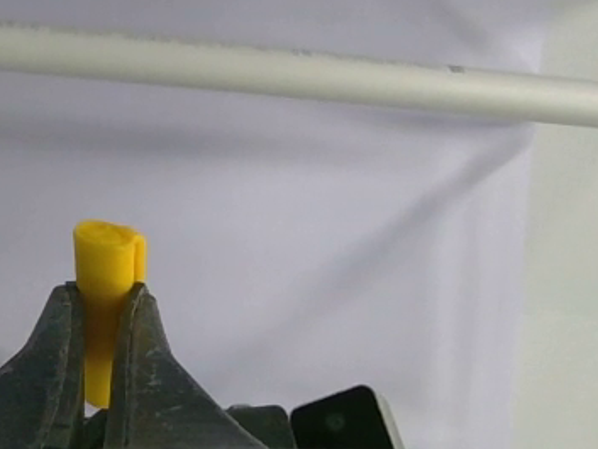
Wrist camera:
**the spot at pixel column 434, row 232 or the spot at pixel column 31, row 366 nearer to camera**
the spot at pixel column 31, row 366

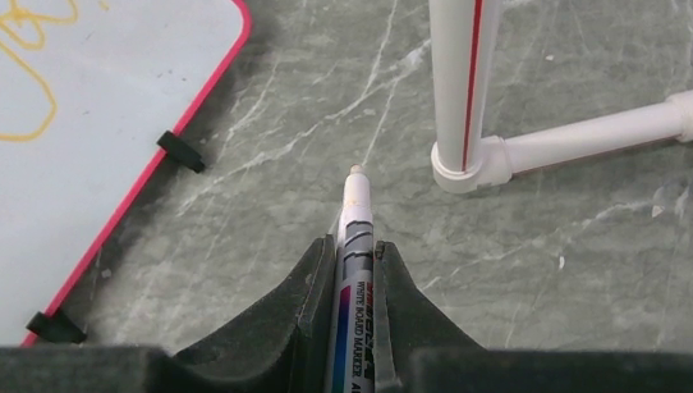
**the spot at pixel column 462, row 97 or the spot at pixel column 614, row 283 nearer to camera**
the spot at pixel column 462, row 97

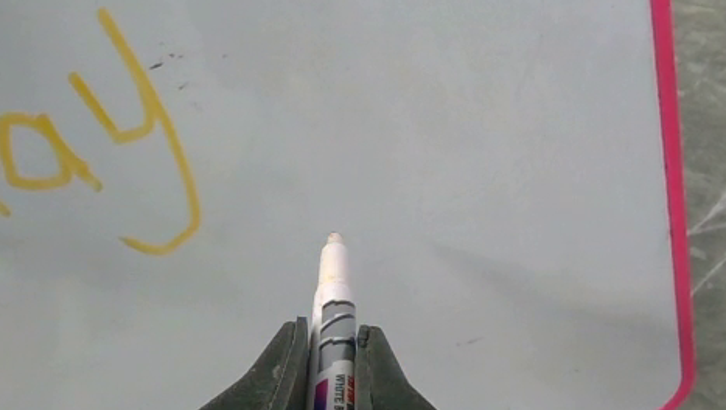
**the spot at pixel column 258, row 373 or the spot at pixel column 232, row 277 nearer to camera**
the spot at pixel column 258, row 373

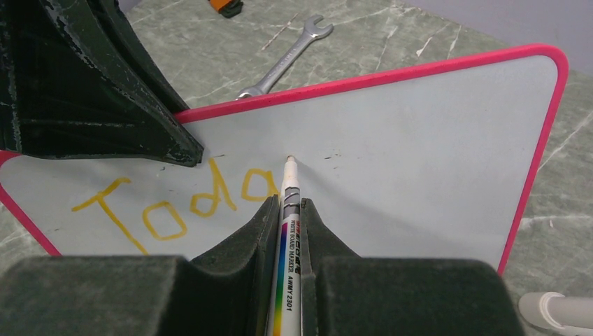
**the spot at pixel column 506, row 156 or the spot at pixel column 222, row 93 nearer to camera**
the spot at pixel column 506, row 156

